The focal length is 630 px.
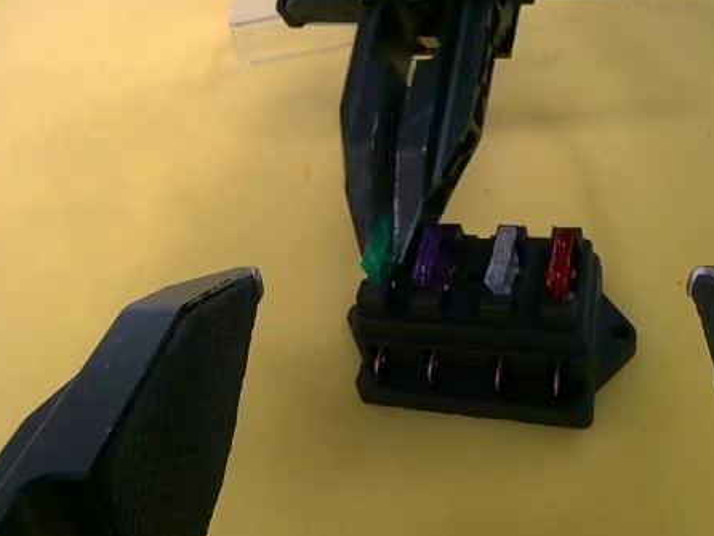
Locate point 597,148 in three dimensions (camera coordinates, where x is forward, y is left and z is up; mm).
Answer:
(222, -87, 43)

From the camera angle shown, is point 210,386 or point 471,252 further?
point 471,252

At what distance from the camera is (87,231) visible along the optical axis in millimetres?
260

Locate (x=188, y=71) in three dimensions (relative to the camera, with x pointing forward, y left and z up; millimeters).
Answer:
(332, 86, 102)

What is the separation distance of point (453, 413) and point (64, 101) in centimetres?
27.5

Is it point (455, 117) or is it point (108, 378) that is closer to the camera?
point (108, 378)

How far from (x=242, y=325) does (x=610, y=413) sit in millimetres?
104

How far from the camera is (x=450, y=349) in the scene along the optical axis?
0.516ft

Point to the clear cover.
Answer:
(264, 31)

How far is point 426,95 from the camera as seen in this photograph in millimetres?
158

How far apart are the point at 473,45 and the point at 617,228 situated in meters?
0.078

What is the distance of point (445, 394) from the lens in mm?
164

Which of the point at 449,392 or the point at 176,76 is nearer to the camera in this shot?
the point at 449,392

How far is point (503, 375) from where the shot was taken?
158 mm

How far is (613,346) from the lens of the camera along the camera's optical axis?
16.4 centimetres

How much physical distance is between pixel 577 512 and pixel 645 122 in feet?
0.489

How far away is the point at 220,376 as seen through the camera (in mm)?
87

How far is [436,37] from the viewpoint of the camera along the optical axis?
0.591 feet

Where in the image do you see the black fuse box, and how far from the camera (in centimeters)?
(487,354), 15.4 centimeters
